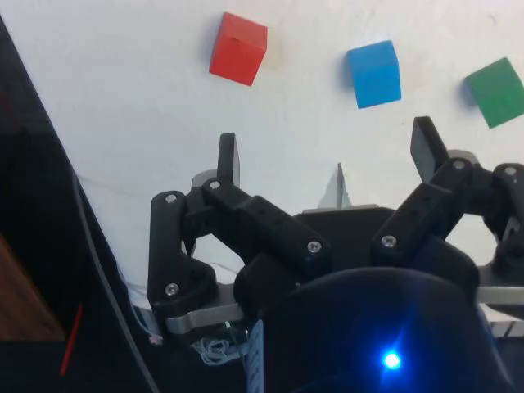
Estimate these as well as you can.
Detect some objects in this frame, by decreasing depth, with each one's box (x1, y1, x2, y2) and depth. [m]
green cube: [466, 58, 524, 129]; 0.558 m
blue cube: [348, 41, 401, 108]; 0.534 m
red cube: [210, 12, 268, 86]; 0.515 m

